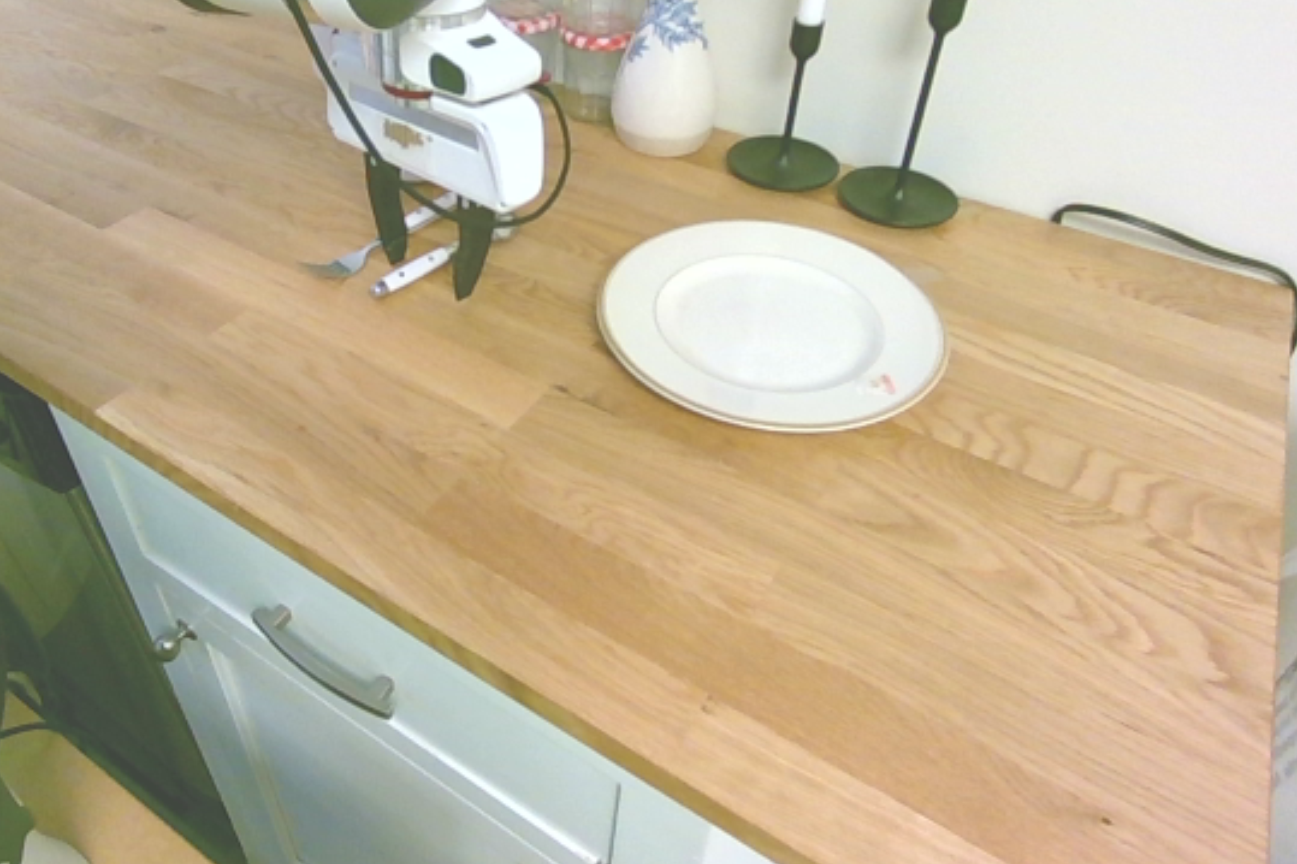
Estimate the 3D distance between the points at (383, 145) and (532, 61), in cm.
14.5
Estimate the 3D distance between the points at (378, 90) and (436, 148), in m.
0.07
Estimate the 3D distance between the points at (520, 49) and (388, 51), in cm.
8.7
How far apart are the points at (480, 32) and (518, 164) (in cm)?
9.1
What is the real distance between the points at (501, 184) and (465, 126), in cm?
4.8
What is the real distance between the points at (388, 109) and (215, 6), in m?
0.15
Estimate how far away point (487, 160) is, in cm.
63.6
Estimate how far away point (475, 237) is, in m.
0.69
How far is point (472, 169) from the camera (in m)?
0.65
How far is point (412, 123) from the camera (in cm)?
67.5
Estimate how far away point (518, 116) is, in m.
0.62
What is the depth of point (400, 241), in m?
0.78
